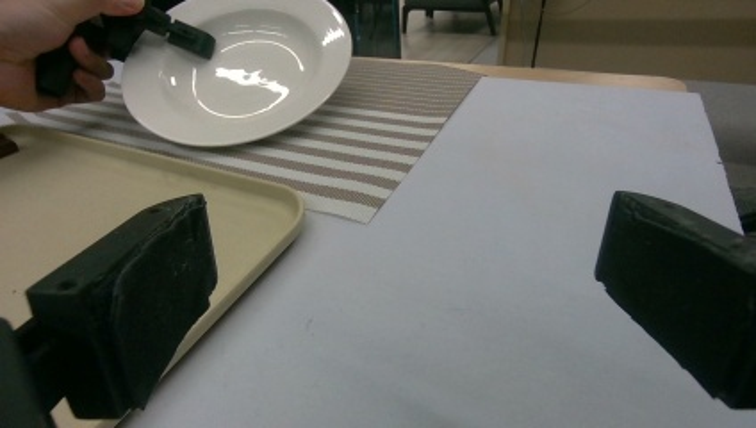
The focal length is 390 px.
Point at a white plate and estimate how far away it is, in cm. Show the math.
Pixel: (236, 72)
Edge pixels: (122, 74), (345, 74)
Size in the image = 345 - 122 = 223 px
Actual size ~ 20.9 cm
Depth = focal length * actual size / size in the image = 390 * 20.9 / 223 = 36.6 cm
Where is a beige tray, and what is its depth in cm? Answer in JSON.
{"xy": [98, 205], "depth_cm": 26.7}
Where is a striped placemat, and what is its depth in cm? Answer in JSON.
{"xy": [375, 134], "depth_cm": 32.5}
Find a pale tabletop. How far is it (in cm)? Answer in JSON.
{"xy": [535, 222], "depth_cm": 22.0}
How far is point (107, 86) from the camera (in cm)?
48.9
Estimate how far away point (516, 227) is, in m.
0.218
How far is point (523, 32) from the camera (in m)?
1.348
